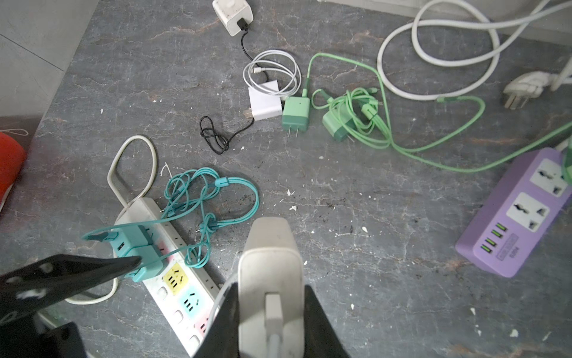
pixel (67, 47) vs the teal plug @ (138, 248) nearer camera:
The teal plug @ (138, 248)
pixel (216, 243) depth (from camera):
34 centimetres
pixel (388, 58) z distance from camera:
33 centimetres
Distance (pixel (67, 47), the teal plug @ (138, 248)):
58 centimetres
